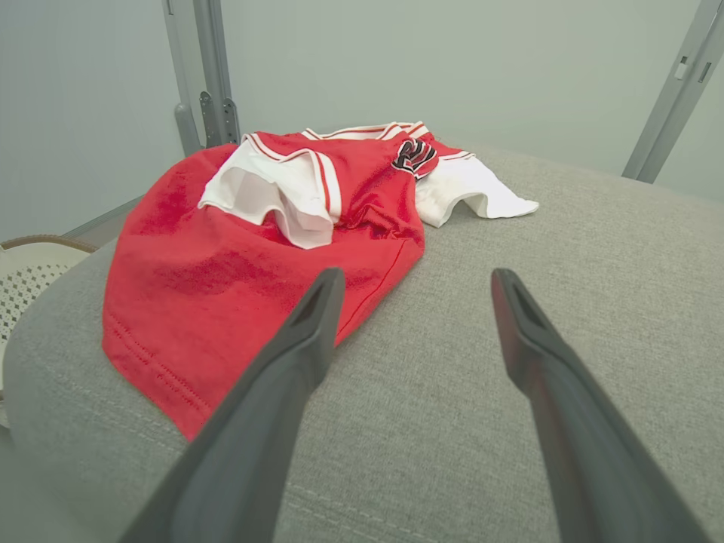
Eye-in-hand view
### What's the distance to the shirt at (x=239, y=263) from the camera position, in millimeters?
Around 227 millimeters

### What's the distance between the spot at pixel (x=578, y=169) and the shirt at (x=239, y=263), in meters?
Around 0.429 meters

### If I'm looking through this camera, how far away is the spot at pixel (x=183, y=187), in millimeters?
Around 307 millimeters

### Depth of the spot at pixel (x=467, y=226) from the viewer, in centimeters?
Around 30.7 centimeters

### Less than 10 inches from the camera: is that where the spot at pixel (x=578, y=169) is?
No

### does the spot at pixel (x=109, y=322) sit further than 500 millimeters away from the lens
No

